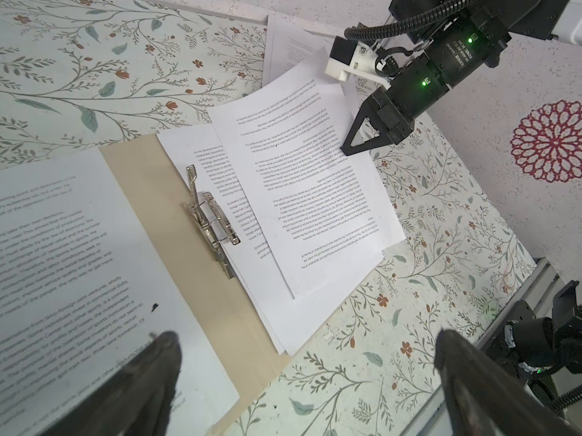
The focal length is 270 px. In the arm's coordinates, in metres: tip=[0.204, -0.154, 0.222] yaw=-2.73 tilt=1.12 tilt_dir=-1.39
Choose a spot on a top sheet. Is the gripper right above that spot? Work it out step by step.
Top sheet: pixel (308, 202)
Where the gripper would land: (209, 378)
Gap right in the image ≈ 0.102 m
Gap up in the image ≈ 0.211 m
Image right, in the arm's axes = (cos(yaw), sin(yaw)) = (cos(-2.73), sin(-2.73)) = (-0.916, -0.400)
Image up, in the arm's axes = (-sin(yaw), cos(yaw)) = (0.400, -0.916)
Move = gap right × image right + gap up × image up = 0.102 × (-0.916, -0.400) + 0.211 × (0.400, -0.916) = (-0.009, -0.234) m
Target = tip + move = (0.204, -0.154) + (-0.009, -0.234) = (0.195, -0.388) m
Length of the move = √((-0.009)² + (-0.234)²) = 0.234 m
Lined up (within 0.02 m)? 0.234 ≥ 0.02, so no
